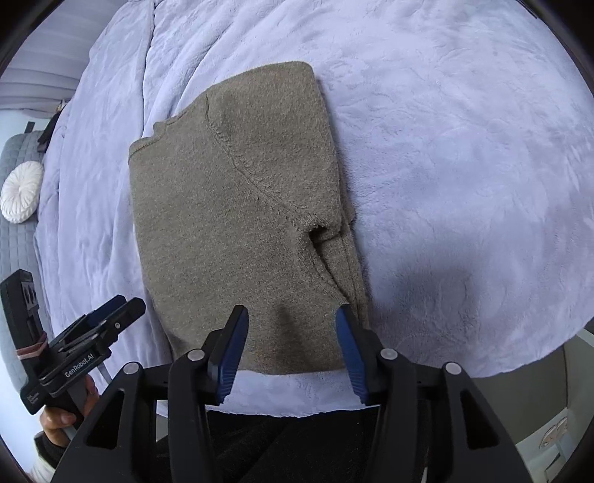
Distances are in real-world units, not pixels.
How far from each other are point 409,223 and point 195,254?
0.158 meters

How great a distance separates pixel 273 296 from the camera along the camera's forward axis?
14.7 cm

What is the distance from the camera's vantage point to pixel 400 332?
138mm

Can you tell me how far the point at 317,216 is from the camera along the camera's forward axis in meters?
0.129

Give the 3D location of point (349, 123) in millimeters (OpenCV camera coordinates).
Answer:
(43, -95, 144)

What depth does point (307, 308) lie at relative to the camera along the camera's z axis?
5.43 inches

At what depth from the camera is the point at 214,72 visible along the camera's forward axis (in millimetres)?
183

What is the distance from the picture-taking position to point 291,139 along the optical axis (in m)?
0.141

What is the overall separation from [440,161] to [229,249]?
0.161 m

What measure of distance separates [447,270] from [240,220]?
0.146 meters

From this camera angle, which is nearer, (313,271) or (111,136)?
(313,271)

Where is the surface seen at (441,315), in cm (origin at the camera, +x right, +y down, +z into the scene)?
(10.1, 4.2, 12.6)

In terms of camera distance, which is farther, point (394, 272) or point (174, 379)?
point (394, 272)

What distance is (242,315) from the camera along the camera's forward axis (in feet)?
0.364

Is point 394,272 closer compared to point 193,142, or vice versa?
point 394,272

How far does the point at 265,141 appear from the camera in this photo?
0.146 metres

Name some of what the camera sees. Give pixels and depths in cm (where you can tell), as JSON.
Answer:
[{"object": "sweater", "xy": [238, 208], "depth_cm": 15.5}, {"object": "blanket", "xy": [464, 167], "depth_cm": 11.6}, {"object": "white round cushion", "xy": [22, 191]}]

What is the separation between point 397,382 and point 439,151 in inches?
5.74
